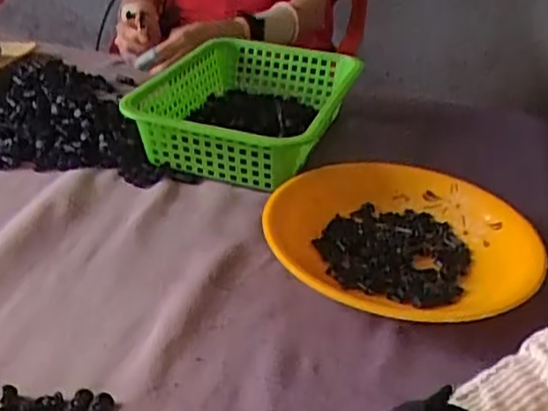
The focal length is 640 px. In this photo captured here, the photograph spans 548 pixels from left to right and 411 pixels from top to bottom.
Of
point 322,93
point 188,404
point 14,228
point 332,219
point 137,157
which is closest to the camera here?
point 188,404

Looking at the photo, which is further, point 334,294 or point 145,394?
point 334,294

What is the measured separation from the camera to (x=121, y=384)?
45.3 centimetres

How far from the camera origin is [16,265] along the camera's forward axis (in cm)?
55.4

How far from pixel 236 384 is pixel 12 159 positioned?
1.331 ft

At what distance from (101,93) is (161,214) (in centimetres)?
31.9

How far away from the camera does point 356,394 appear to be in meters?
0.47

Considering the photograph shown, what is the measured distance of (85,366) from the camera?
469mm

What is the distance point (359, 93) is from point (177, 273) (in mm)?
365

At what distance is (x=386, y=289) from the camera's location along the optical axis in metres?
0.56

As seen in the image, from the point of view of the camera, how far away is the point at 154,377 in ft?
1.50

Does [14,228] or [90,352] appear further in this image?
[14,228]

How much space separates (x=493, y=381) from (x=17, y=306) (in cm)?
37.0

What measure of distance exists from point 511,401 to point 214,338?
0.839 feet

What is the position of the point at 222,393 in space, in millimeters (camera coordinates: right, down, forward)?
(-36, 134, 456)

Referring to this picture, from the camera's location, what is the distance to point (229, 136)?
0.65 metres

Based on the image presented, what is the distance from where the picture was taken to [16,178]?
700 mm

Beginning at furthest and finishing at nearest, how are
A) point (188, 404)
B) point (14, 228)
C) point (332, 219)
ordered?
point (332, 219), point (14, 228), point (188, 404)

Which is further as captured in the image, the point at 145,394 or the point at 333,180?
the point at 333,180

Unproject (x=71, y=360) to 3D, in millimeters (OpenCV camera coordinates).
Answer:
(-151, 116, 474)

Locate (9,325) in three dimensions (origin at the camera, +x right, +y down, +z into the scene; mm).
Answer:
(-207, 94, 496)

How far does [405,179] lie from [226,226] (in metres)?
0.20

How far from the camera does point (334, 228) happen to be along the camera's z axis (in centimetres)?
63.4
